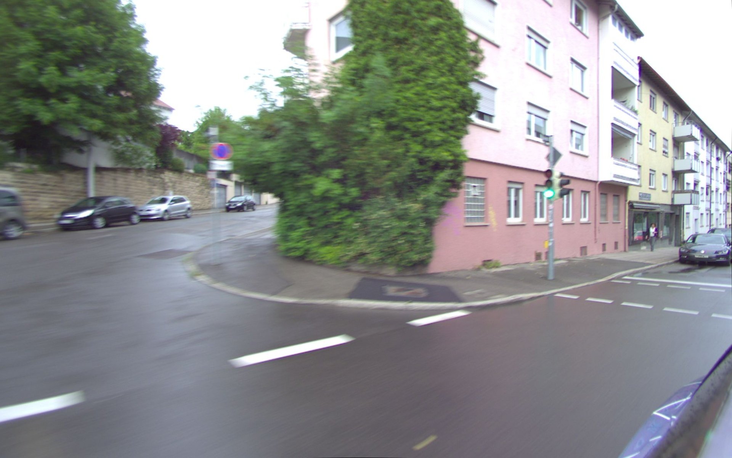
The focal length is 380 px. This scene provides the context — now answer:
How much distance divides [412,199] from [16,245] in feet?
37.3

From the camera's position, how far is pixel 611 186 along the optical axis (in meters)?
20.9

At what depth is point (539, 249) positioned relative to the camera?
1517cm

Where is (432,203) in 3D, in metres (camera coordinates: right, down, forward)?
(1.88, -0.54, 9.99)

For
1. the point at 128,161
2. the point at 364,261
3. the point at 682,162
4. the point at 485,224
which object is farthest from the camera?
the point at 682,162

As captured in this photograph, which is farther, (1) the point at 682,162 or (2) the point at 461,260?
(1) the point at 682,162

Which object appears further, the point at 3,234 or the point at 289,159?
the point at 3,234

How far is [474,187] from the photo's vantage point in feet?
40.2

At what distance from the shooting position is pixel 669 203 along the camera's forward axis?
29.7m

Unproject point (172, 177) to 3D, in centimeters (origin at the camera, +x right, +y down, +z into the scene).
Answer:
(-1572, -380, 3155)

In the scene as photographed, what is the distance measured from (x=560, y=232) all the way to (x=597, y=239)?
4652 mm

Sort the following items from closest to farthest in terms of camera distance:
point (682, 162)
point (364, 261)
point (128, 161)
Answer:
1. point (364, 261)
2. point (128, 161)
3. point (682, 162)

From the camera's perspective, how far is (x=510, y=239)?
44.9ft

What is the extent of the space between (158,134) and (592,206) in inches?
1188

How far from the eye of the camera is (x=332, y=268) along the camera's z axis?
9.72 metres

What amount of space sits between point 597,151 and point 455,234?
12.5 metres

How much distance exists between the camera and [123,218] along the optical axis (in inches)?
728

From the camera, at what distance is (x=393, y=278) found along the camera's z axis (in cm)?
910

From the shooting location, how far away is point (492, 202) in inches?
506

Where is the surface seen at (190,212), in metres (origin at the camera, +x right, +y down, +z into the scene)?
(-12.92, -0.90, 28.67)

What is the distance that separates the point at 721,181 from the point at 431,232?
5820cm

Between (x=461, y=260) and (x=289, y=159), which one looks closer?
(x=289, y=159)

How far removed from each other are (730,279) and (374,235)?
1097 cm
